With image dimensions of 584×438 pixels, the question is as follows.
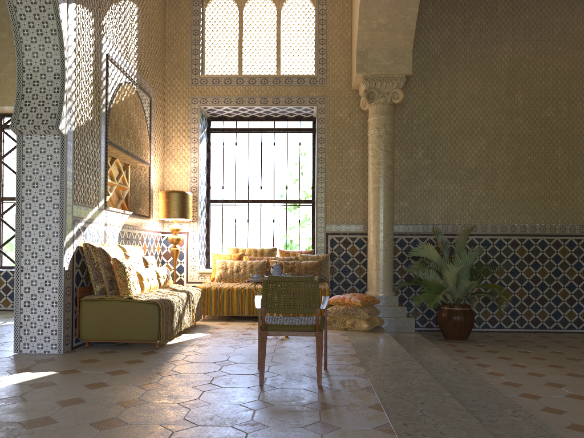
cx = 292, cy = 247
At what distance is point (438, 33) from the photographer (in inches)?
473

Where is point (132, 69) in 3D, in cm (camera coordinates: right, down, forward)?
(-314, -349, 993)

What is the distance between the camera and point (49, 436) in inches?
156

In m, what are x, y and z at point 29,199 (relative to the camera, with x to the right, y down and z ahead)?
(-3.72, -0.68, 7.16)

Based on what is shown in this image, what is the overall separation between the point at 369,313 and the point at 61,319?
206 inches

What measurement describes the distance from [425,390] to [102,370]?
12.6 ft

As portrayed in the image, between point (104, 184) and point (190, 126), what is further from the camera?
point (190, 126)

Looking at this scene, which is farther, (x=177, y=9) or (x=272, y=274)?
(x=177, y=9)

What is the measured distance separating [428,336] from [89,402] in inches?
319

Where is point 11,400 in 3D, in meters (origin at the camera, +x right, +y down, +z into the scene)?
(-2.73, 1.49, 4.92)

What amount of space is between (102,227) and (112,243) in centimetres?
41

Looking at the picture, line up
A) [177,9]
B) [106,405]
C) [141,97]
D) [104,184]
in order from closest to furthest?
[106,405]
[104,184]
[141,97]
[177,9]

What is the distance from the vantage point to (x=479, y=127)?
39.2 ft

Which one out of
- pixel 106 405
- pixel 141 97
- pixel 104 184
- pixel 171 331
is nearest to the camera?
pixel 106 405

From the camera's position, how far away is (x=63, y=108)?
23.2 feet

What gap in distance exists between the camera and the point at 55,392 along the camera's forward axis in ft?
17.1

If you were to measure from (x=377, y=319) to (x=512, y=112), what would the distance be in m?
6.12

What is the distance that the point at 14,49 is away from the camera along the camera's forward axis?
1231 cm

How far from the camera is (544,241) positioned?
39.0 feet

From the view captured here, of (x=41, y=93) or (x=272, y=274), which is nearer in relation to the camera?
(x=41, y=93)

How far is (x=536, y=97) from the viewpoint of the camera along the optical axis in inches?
469

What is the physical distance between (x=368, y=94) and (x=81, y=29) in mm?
5939

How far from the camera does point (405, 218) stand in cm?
1198
